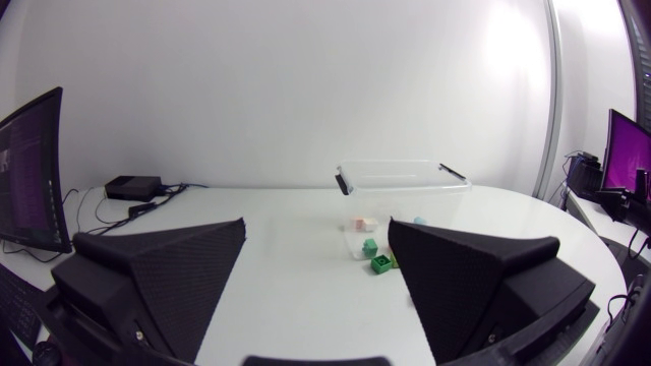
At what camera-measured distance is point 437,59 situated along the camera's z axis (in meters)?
0.715

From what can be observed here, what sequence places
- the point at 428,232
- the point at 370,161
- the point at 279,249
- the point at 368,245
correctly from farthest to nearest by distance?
the point at 370,161 → the point at 279,249 → the point at 368,245 → the point at 428,232

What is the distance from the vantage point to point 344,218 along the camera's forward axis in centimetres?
64.4

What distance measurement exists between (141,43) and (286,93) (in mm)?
633

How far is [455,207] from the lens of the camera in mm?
437

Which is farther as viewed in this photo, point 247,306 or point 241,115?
point 241,115

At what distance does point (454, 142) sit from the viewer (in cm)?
83.1

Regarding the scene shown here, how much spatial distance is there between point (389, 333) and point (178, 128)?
0.871 m

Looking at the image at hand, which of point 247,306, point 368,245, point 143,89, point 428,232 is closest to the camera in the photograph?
point 428,232

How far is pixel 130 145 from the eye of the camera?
0.735 meters

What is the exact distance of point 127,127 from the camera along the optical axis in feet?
2.328

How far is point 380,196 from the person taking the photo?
15.54 inches

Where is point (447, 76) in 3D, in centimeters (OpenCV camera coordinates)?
(50.5, -34.4, 73.8)

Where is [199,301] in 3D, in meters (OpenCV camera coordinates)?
(-0.039, 0.046, 0.061)

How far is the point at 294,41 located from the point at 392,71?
13.71 inches

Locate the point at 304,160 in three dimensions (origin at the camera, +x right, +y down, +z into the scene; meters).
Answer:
(-0.040, -0.020, 0.810)

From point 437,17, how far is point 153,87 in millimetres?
1113

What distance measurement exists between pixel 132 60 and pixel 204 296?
998 mm

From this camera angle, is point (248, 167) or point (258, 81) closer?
point (258, 81)

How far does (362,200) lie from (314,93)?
0.456 metres

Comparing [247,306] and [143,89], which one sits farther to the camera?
[143,89]

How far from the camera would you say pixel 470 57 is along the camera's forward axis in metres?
0.713

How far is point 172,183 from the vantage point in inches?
31.50
